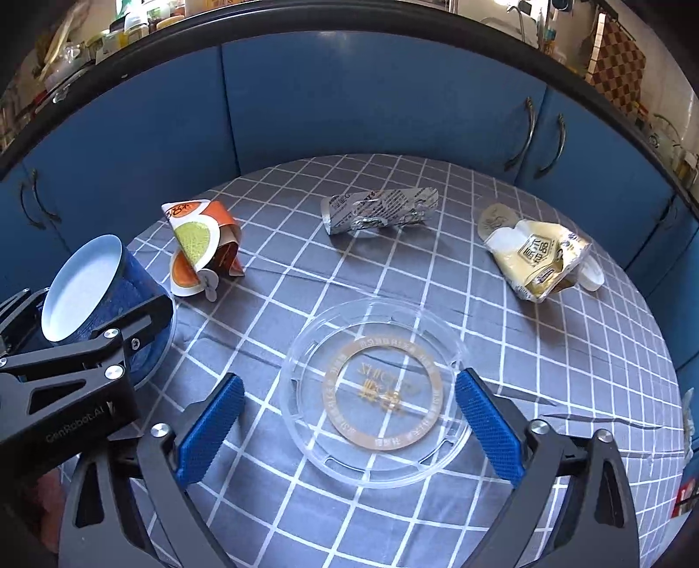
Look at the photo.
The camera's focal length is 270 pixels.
[request] depth of the silver blister foil at (x=380, y=210)
No need to be exact. Answer in a sentence.
[reply] It's roughly 16 cm from the lens.
[request] What's the camera's distance to the cream wrapper at (x=538, y=258)? No need to be exact. Answer in a sentence.
[reply] It's about 14 cm away.
[request] Which is the closer of the two, the point at (x=126, y=225) or the grey checked cloth at (x=306, y=503)? Answer in a sentence.
[reply] That's the grey checked cloth at (x=306, y=503).
[request] From the camera's viewpoint, is the point at (x=316, y=507) closer in than the point at (x=406, y=400)?
[reply] Yes
[request] Which lies at the greater depth: the point at (x=472, y=278) or the point at (x=437, y=497)? Answer in a sentence.
[reply] The point at (x=472, y=278) is farther.
[request] distance from camera to the point at (x=318, y=154)? No need to be exact. Answer in a sentence.
[reply] That's 26 cm.
[request] What is the direct line distance between the cream wrapper at (x=538, y=258) and the grey checked cloth at (x=306, y=503)? No need to be exact. Answer in a sentence.
[reply] My estimate is 19 cm.
[request] Roughly how far is the point at (x=406, y=400) from the silver blister foil at (x=380, y=210) in the actual scene? No need to be exact. Tell me briefly.
[reply] Roughly 11 cm.
